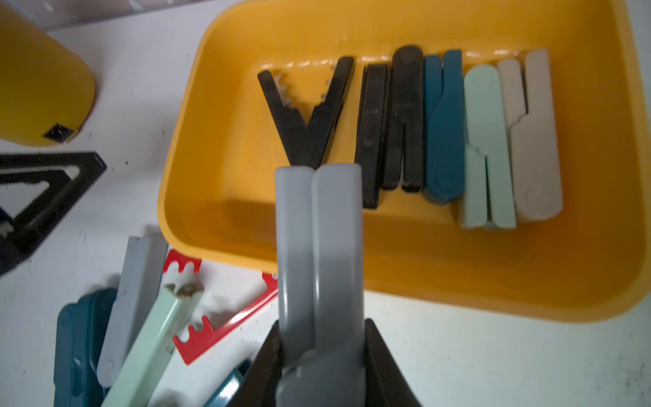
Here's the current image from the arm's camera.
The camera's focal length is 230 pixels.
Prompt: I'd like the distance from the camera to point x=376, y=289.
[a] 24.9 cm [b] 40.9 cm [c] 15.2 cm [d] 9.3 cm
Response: c

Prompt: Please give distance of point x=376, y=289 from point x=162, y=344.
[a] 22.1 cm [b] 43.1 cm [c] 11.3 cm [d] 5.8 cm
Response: a

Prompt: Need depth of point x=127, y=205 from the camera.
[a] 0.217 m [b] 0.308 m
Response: b

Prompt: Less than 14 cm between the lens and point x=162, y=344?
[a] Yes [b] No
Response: b

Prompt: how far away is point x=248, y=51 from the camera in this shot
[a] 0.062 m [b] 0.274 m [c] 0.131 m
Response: b

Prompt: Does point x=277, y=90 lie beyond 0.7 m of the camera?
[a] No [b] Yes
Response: a

